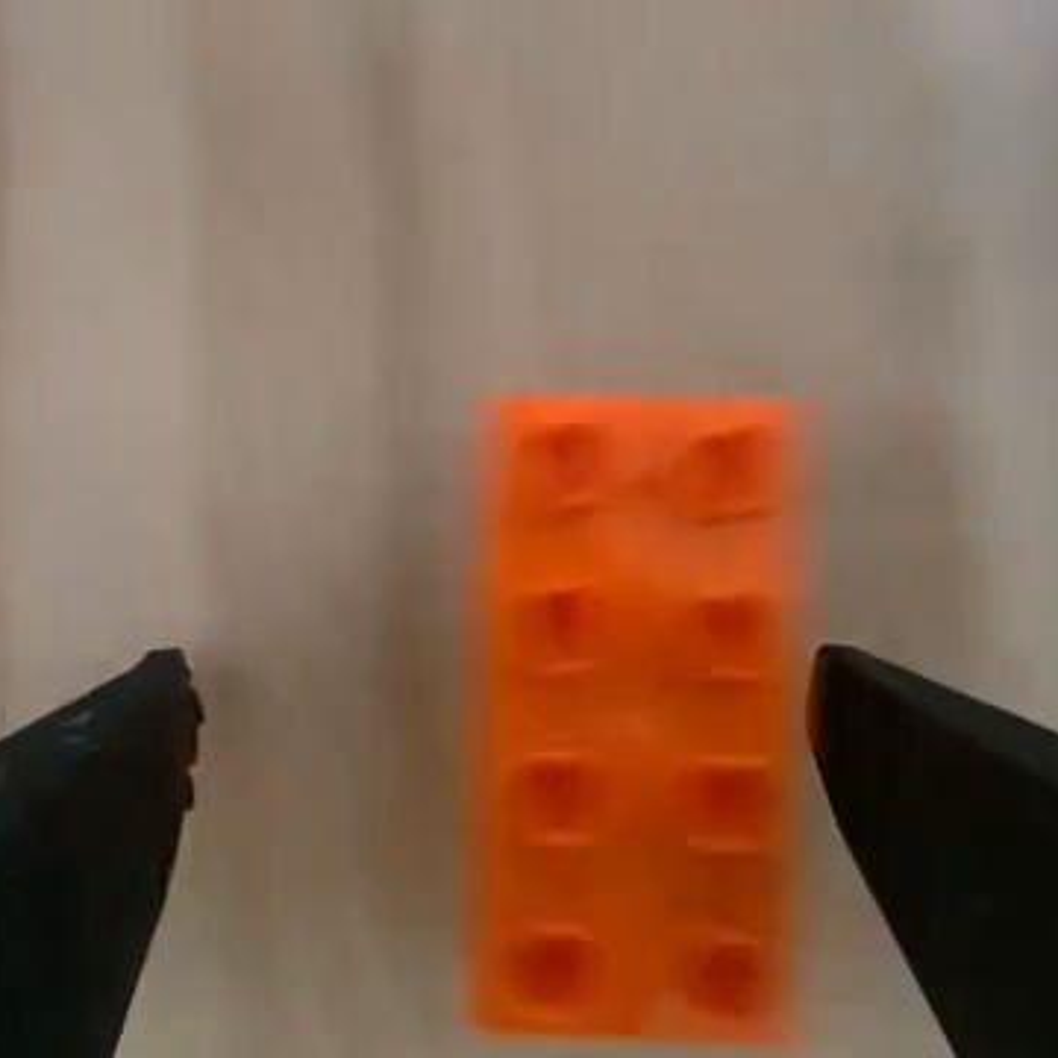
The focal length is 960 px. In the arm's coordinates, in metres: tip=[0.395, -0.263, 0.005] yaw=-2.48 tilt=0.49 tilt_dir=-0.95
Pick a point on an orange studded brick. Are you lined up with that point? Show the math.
Orange studded brick: pixel (645, 721)
Going straight down, the gripper lands at: (502, 704)
Gap right in the picture ~ 0.012 m
Gap up in the picture ~ -0.001 m
Picture right, in the arm's axes = (cos(yaw), sin(yaw)) = (cos(-2.48), sin(-2.48)) = (-0.789, -0.614)
Picture up, in the arm's axes = (-sin(yaw), cos(yaw)) = (0.614, -0.789)
Move = gap right * picture right + gap up * picture up = 0.012 * (-0.789, -0.614) + (-0.001) * (0.614, -0.789) = (-0.010, -0.007) m
New position = tip + move = (0.395, -0.263) + (-0.010, -0.007) = (0.385, -0.270) m
Length of the move = sqrt((-0.010)**2 + (-0.007)**2) = 0.012 m
Lined up (within 0.02 m)? 0.012 < 0.02, so yes
